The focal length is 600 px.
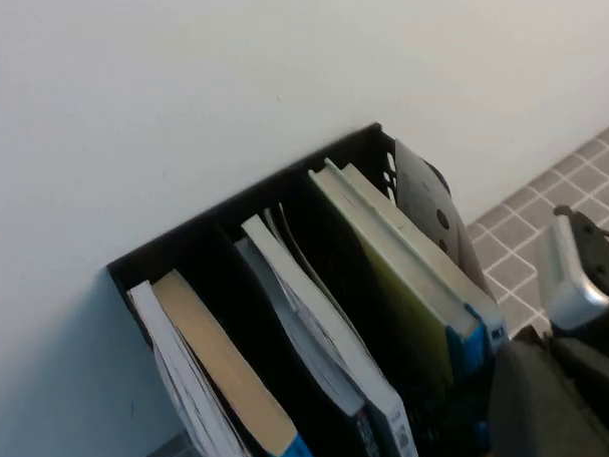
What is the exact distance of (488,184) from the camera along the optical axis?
28.25 inches

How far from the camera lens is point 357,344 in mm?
392

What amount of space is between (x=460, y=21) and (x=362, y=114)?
11.1 cm

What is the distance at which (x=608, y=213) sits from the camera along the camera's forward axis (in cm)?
83.6

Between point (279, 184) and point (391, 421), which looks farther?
point (279, 184)

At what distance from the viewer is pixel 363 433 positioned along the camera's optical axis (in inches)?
15.56

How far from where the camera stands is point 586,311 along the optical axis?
310 mm

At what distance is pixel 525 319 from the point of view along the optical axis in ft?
2.434

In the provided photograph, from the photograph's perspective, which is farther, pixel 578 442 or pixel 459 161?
pixel 459 161

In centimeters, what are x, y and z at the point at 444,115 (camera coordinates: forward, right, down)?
(58.4, 13.5, -10.8)

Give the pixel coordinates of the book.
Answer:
(427,199)

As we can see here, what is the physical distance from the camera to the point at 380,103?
0.521m

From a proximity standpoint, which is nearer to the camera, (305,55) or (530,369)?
(530,369)

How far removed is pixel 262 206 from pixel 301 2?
0.167 meters

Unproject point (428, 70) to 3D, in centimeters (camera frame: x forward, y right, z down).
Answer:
(52.9, 10.8, -13.7)

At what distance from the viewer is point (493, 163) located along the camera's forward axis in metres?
0.695

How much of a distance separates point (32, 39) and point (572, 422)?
0.329 m
